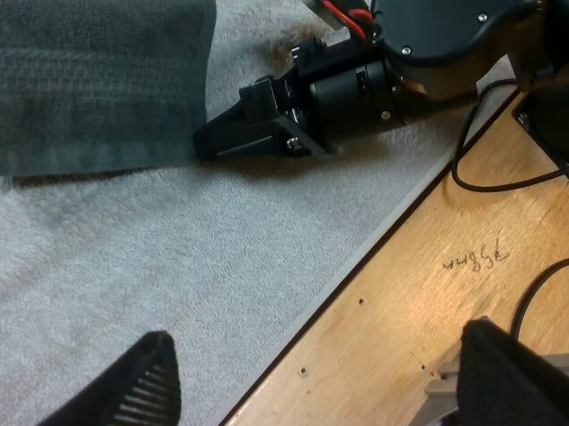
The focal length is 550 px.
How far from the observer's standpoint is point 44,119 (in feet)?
1.027

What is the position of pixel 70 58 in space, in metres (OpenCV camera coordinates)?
(-0.116, -0.084, 0.305)

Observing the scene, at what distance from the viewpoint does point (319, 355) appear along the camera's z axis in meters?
0.374

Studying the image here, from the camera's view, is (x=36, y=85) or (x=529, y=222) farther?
(x=529, y=222)

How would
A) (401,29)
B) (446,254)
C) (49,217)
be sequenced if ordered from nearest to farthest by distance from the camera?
(401,29), (49,217), (446,254)

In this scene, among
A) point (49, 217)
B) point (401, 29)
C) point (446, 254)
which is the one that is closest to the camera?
point (401, 29)

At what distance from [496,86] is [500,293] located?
0.653 ft

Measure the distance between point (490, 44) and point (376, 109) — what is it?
2.98 inches

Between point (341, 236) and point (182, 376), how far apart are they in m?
0.150

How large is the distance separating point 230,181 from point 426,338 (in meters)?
0.185

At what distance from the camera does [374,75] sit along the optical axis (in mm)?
298

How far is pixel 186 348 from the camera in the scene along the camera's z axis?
343 millimetres

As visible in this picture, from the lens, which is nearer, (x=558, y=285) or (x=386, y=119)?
(x=386, y=119)

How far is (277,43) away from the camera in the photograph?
443 mm

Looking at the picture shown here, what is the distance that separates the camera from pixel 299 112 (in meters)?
0.312

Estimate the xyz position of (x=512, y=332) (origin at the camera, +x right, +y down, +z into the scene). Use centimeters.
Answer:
(18.3, 9.6, 43.5)

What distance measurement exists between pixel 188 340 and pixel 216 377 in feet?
0.096

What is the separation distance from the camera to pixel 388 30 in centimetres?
25.9

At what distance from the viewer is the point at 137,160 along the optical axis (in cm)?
36.0

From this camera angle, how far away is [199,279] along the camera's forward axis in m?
0.360

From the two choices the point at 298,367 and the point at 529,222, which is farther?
the point at 529,222

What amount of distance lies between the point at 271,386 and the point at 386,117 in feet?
0.611

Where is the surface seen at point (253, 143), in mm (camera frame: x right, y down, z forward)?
(-19, -43, 338)
